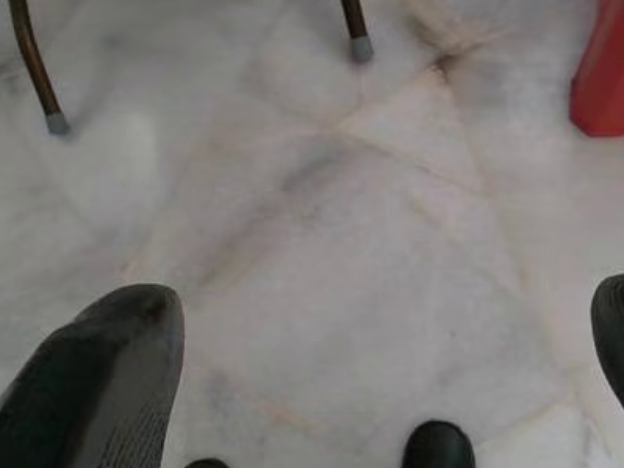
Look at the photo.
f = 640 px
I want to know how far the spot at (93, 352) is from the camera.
71 millimetres

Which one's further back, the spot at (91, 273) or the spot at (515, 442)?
the spot at (91, 273)

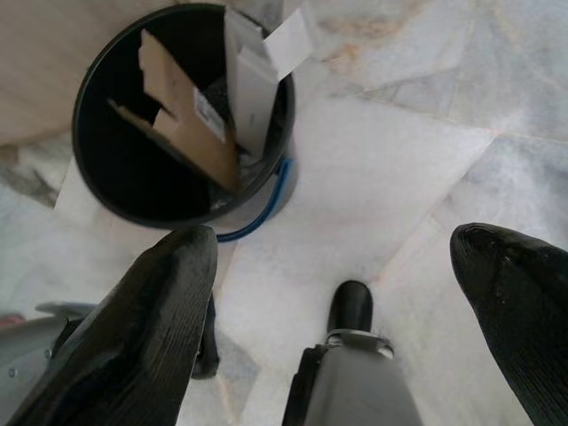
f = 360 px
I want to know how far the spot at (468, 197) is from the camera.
603 millimetres

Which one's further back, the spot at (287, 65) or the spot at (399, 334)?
the spot at (399, 334)

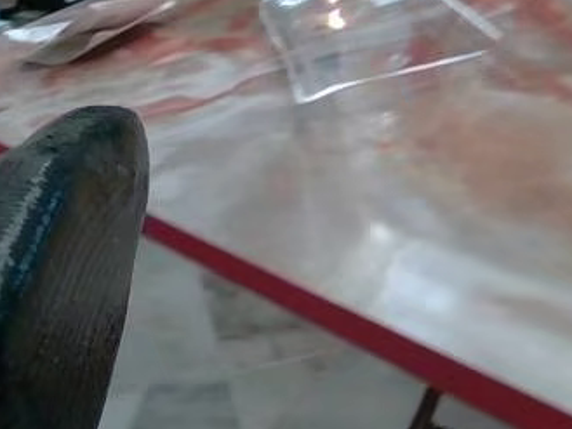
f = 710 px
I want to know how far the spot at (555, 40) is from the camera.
347 millimetres

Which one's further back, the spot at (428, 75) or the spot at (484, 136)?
the spot at (428, 75)

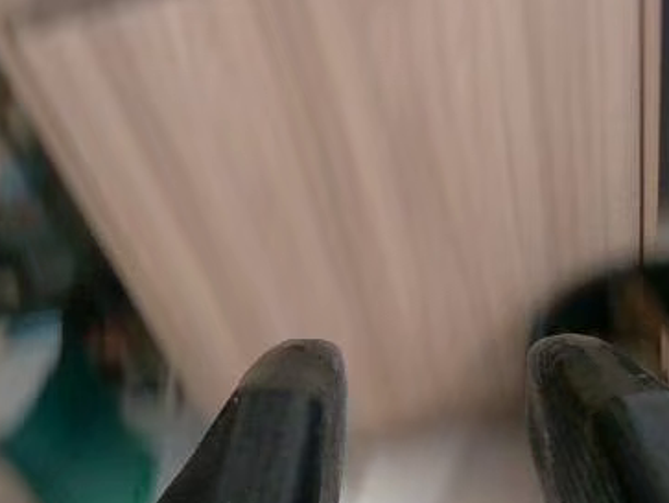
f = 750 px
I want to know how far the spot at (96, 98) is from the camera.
687 millimetres

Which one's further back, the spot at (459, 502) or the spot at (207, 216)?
the spot at (459, 502)

